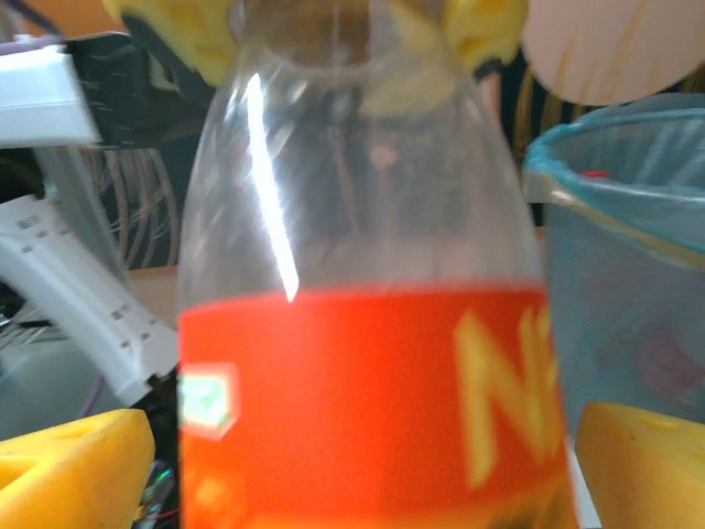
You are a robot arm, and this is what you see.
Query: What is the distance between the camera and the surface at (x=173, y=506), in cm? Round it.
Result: 42 cm from the camera.
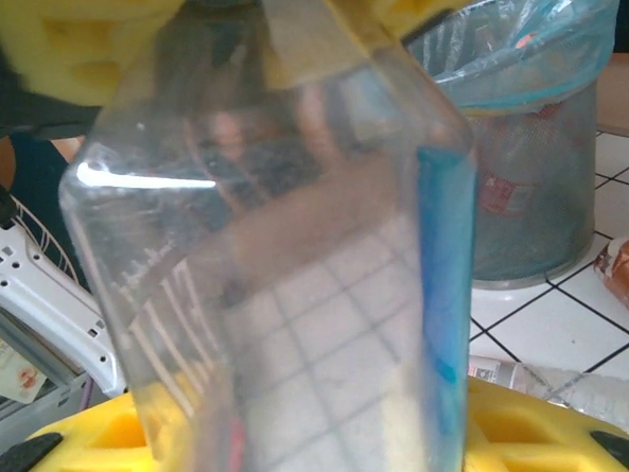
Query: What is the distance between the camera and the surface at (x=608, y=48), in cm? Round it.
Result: 37 cm from the camera.
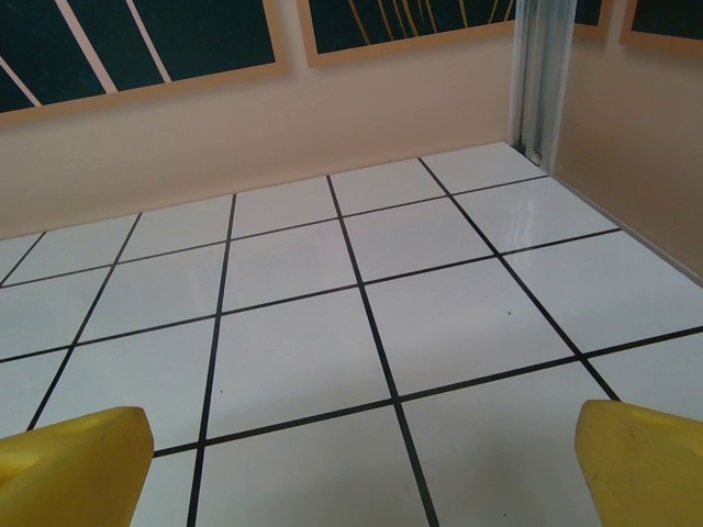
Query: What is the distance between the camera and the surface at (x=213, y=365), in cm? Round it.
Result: 26 cm from the camera.
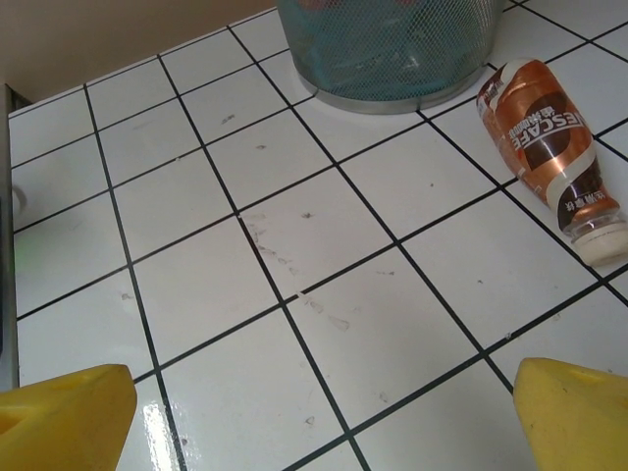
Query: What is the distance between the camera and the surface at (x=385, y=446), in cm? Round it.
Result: 23 cm from the camera.
